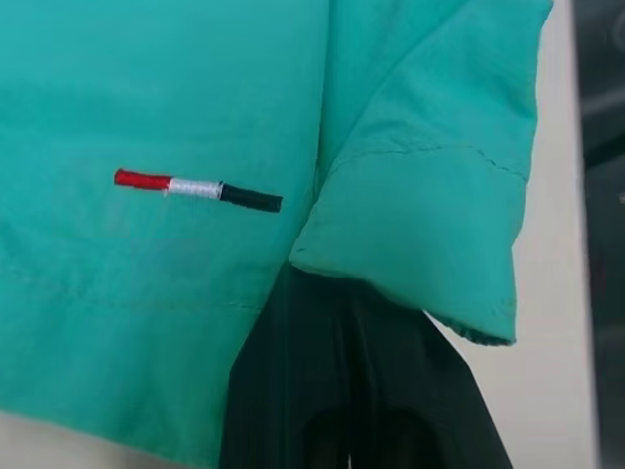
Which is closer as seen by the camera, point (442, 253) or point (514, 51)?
point (442, 253)

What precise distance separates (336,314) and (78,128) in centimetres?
7.8

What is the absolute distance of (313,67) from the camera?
0.111 m

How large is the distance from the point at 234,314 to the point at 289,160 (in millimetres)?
34

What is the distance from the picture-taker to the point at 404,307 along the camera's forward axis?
2.64 inches

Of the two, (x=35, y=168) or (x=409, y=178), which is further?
(x=35, y=168)

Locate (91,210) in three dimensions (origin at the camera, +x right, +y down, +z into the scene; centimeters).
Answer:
(-4.7, -0.5, 10.1)

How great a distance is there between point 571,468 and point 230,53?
4.66 inches

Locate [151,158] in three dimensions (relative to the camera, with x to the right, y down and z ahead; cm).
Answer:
(-3.5, -1.6, 10.4)

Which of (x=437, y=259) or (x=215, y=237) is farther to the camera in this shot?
(x=215, y=237)

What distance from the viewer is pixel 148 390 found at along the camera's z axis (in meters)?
0.085

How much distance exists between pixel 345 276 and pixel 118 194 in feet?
0.185

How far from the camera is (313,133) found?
10.4 cm

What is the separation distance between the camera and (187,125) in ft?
0.351

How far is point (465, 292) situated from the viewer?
0.232ft

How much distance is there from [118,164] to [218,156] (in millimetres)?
22

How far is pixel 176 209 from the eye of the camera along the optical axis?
4.25 inches

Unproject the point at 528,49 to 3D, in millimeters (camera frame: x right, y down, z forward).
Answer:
(43, -37, 99)

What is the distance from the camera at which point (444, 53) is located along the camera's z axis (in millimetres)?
97

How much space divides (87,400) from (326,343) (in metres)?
0.056

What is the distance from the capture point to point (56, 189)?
0.103 meters
